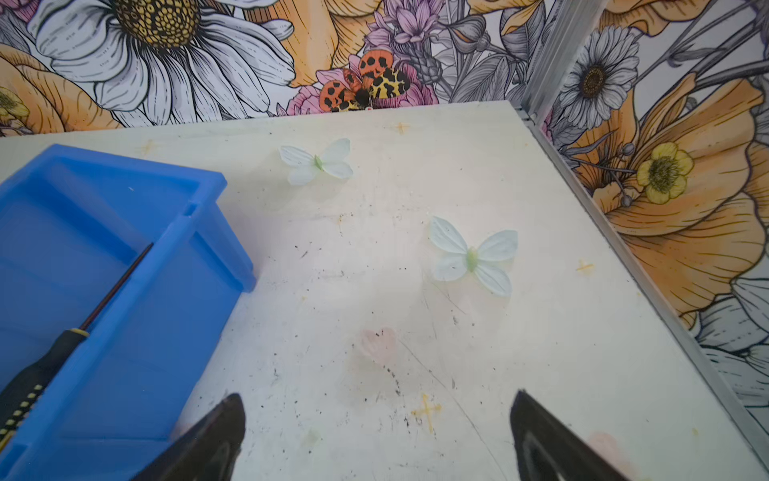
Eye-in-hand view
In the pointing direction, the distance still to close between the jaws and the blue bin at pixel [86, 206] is 16.9 cm.
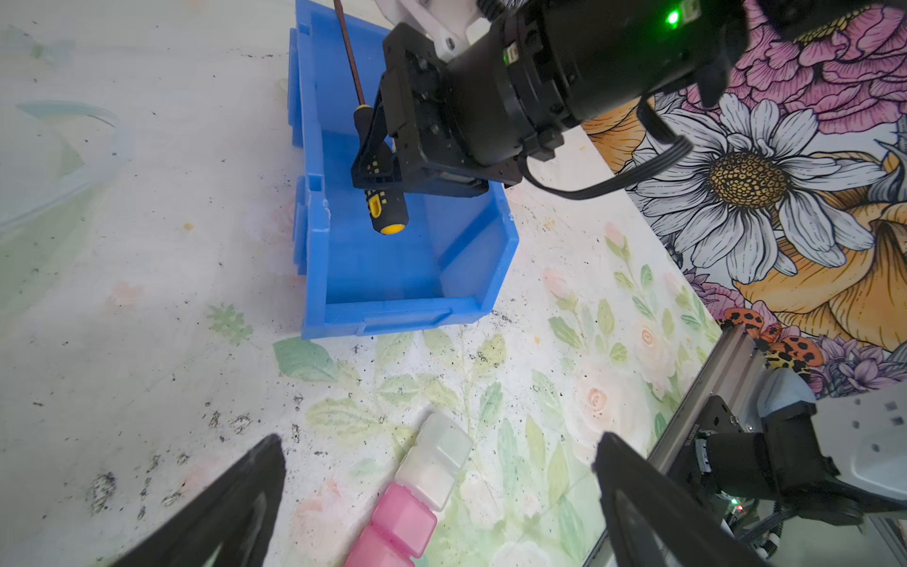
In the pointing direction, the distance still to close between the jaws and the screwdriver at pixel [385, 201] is 15.9 cm.
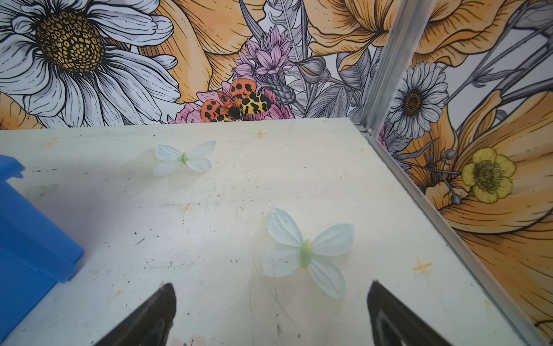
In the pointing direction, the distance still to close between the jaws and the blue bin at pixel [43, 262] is 5.4 cm.
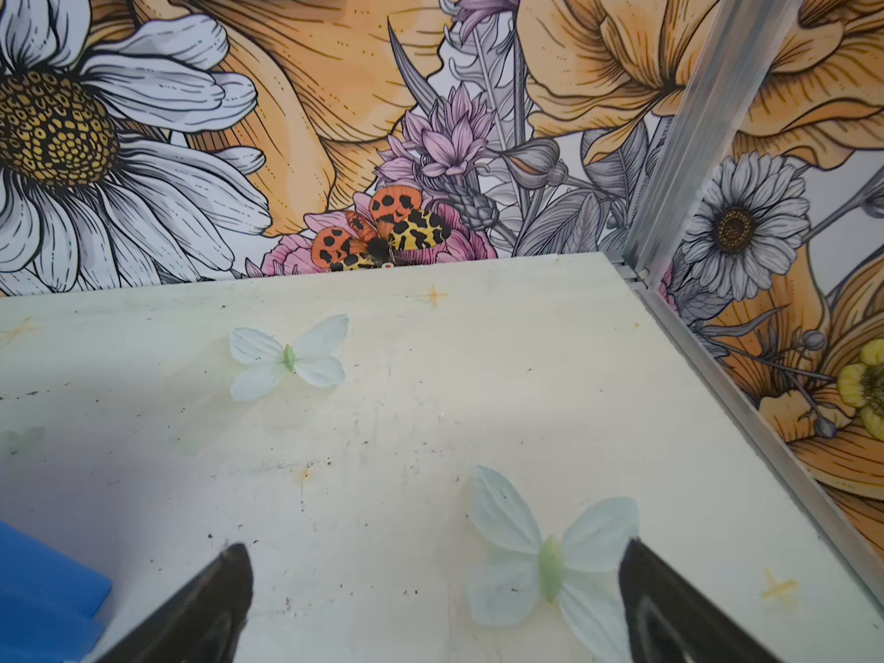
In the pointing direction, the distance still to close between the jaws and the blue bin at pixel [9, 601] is 2.5 cm.
